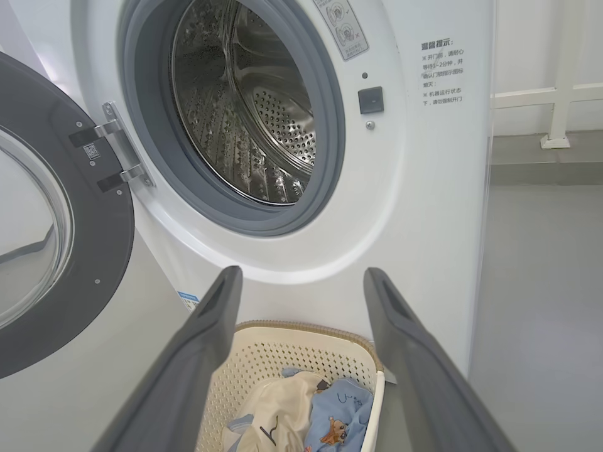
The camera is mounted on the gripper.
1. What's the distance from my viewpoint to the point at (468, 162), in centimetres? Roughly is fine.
Somewhere near 27 cm.
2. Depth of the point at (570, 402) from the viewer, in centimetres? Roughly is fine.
Its depth is about 44 cm.
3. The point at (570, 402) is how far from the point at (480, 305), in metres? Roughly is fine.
Around 0.22 m.
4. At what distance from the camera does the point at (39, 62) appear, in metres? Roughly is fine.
It's about 0.47 m away.
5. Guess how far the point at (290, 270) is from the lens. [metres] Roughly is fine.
About 0.49 m from the camera.
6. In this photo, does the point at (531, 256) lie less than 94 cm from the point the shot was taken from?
Yes.
